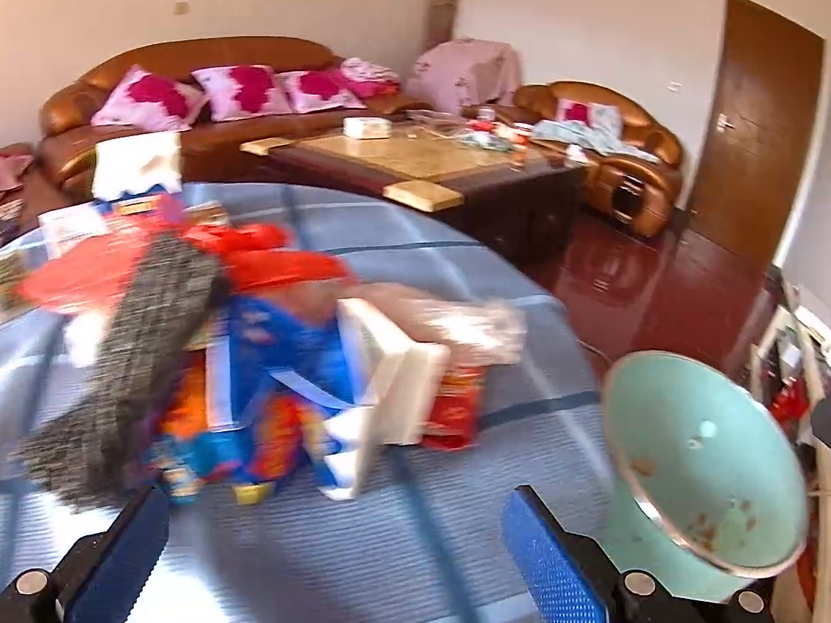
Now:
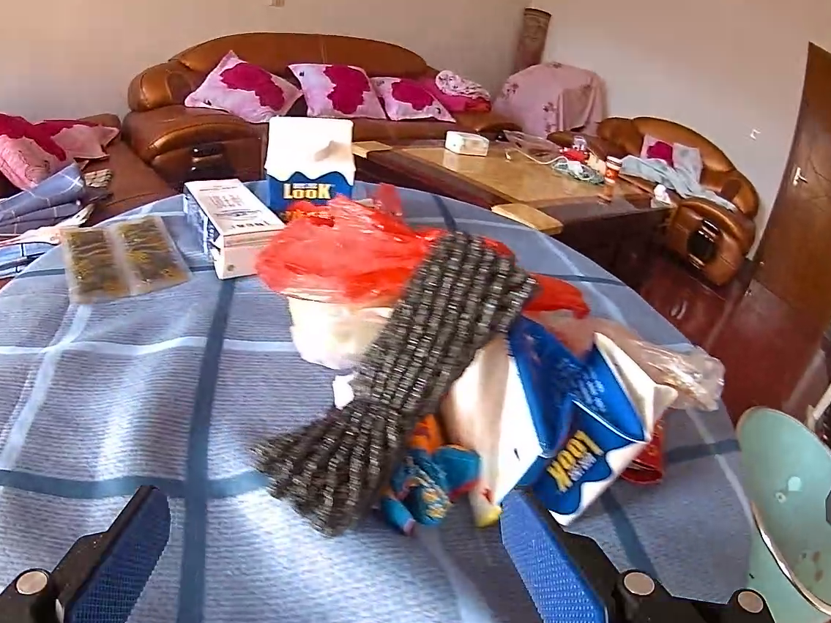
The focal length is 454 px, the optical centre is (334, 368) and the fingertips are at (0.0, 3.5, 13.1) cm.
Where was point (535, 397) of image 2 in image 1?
[235, 373]
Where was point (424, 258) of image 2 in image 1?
[142, 259]
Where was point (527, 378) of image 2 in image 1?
[233, 355]
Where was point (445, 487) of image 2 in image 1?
[194, 467]
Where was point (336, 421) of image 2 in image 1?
[72, 414]
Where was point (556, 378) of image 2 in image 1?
[297, 351]
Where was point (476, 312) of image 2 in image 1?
[170, 300]
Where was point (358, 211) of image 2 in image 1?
[123, 224]
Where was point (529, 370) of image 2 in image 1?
[237, 348]
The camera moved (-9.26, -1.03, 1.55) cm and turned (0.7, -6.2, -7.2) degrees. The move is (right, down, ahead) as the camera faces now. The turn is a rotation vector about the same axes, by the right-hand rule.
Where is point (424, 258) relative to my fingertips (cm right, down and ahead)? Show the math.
Match in image 1: (142, 259)
Lens distortion: too large to triangulate
Depth ≈ 16.8 cm
Right of the camera = (x - centre x) * depth / focal length = (424 - 334) * 16.8 / 454 = 3.3 cm
Down from the camera = (y - centre y) * depth / focal length = (258 - 368) * 16.8 / 454 = -4.1 cm
From the fingertips = (right, down, depth) - fingertips = (3.3, -4.1, 16.8) - (0.0, 3.5, 13.1) = (3.3, -7.6, 3.7) cm
Between the fingers? no
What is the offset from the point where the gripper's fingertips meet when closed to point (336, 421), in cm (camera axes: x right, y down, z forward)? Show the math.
Match in image 1: (72, 414)
Lens distortion: too large to triangulate
Depth ≈ 16.0 cm
Right of the camera = (x - centre x) * depth / focal length = (336 - 334) * 16.0 / 454 = 0.1 cm
Down from the camera = (y - centre y) * depth / focal length = (421 - 368) * 16.0 / 454 = 1.9 cm
From the fingertips = (right, down, depth) - fingertips = (0.1, 1.9, 16.0) - (0.0, 3.5, 13.1) = (0.1, -1.6, 2.9) cm
Between the fingers? no
